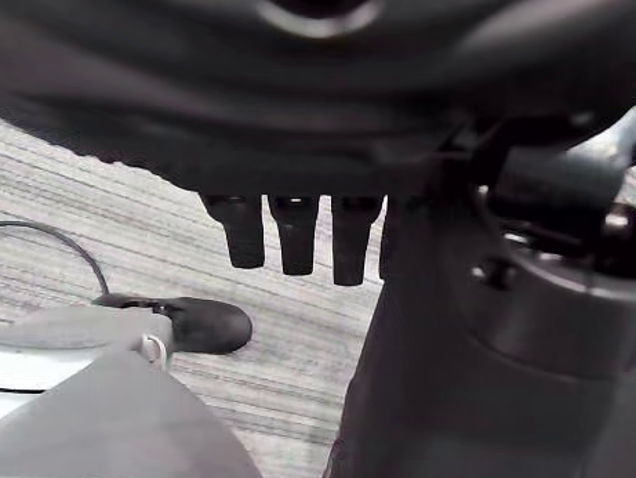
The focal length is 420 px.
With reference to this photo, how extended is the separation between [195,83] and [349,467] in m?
0.07

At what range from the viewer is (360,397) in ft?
0.27

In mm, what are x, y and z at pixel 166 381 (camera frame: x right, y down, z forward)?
(-64, 62, 177)

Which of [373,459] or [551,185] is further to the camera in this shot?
[373,459]

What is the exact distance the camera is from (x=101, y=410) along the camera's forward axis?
136mm

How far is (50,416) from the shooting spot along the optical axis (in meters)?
0.13

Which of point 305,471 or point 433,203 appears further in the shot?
point 305,471

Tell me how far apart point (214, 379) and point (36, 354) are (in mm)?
397

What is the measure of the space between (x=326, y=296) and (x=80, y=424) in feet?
1.79

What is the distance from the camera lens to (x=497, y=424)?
6.1cm

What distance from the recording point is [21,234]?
1.797ft

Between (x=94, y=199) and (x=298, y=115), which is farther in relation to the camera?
(x=94, y=199)

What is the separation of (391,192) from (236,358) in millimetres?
578

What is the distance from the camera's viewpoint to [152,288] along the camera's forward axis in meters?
0.58

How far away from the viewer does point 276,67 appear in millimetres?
49

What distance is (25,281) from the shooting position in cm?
53.9

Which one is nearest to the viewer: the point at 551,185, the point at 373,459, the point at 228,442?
the point at 551,185

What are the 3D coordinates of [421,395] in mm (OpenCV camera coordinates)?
(17, 26, 66)

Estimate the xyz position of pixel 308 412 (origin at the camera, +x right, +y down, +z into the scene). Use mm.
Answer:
(-14, 269, 621)

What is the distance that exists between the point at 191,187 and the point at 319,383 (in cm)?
60.3

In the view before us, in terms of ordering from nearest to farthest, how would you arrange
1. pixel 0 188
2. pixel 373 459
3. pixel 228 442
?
pixel 373 459
pixel 228 442
pixel 0 188

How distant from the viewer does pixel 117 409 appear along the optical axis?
0.14m
